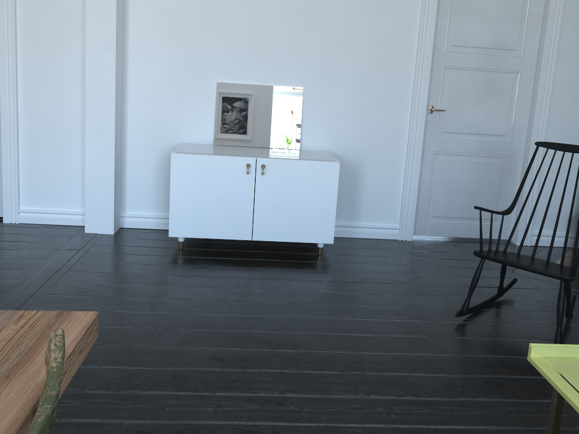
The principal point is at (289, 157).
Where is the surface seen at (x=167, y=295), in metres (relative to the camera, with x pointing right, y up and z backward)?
(-0.71, -0.81, -2.92)

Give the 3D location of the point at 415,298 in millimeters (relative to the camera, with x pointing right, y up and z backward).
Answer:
(788, -876, -3104)

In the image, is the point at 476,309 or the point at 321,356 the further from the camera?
the point at 476,309

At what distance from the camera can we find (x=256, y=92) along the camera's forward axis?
401 centimetres

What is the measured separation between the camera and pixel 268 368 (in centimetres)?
224

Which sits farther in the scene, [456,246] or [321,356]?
[456,246]

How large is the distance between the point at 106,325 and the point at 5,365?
169cm

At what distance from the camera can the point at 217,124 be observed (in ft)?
13.1

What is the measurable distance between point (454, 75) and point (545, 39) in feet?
2.55

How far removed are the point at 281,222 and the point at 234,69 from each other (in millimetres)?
1291

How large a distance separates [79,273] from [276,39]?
2.23m

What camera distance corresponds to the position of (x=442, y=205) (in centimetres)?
432

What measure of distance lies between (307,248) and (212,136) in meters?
1.18

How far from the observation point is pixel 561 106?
13.7ft

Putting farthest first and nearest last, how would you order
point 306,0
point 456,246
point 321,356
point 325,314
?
point 456,246 → point 306,0 → point 325,314 → point 321,356

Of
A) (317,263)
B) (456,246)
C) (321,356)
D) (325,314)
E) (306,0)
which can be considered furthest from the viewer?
(456,246)

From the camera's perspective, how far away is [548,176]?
428 centimetres

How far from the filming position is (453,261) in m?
3.81

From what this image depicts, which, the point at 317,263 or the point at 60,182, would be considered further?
the point at 60,182

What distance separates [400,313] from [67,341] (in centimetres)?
221

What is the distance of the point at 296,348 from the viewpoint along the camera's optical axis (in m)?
2.42

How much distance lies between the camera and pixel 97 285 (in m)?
2.99

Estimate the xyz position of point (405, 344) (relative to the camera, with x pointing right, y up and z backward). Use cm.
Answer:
(59, -95, -253)
